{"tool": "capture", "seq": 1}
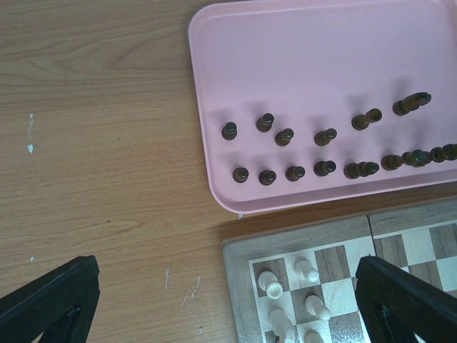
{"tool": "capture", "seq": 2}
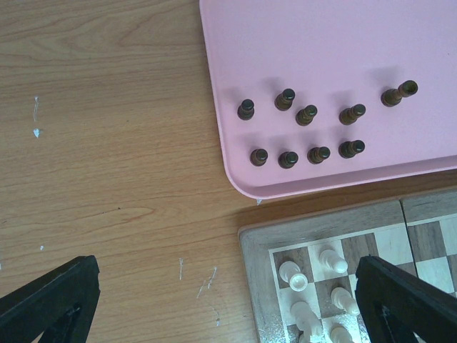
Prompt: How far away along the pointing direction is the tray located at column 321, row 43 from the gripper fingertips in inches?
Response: 9.0

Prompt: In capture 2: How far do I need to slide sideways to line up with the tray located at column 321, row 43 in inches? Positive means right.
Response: 3.6

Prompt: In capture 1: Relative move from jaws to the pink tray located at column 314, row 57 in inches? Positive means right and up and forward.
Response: (3.7, 2.3, 10.1)

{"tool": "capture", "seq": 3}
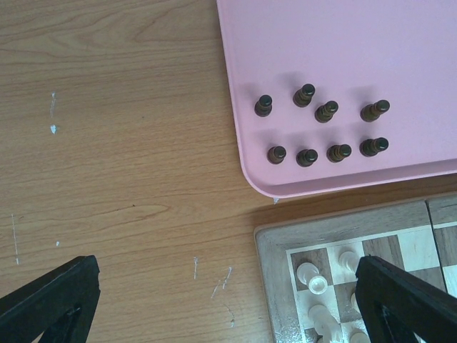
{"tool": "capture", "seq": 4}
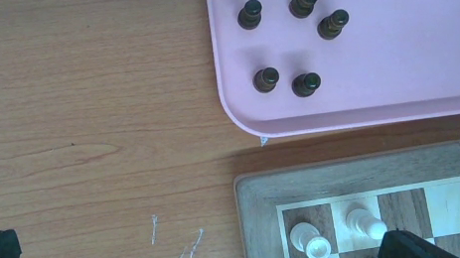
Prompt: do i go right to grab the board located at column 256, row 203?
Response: Yes.

